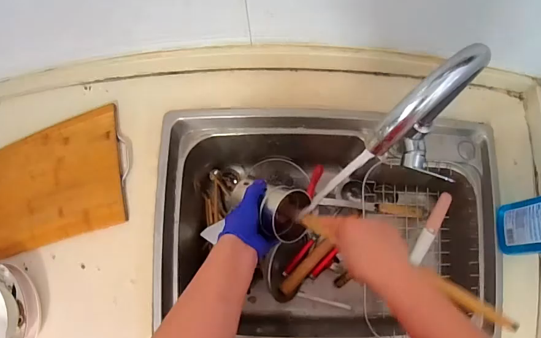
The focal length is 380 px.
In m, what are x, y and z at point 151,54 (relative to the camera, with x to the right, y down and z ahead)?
(-0.219, -0.217, 0.655)

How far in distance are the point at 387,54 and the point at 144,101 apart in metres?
0.451

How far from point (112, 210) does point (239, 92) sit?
30.6 cm

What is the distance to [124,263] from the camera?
60.4 centimetres

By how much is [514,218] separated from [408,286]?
12.86 inches

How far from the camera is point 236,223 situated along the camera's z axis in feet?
1.667

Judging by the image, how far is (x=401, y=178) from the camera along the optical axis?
0.706 m

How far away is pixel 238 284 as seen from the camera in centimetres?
43.6

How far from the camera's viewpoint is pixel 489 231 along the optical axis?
600mm

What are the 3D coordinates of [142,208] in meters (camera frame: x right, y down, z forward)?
(-0.221, 0.061, 0.627)

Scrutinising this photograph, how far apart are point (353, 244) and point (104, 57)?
1.894 ft

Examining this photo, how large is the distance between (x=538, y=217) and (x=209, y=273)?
0.498 m

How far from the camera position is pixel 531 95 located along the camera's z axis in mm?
642

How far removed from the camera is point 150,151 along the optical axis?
651mm

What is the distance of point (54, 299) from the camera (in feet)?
1.974

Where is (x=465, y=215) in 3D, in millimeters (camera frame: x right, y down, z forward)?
(367, 77, 642)

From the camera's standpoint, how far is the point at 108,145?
65.1 centimetres

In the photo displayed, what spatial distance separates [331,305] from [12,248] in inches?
26.91
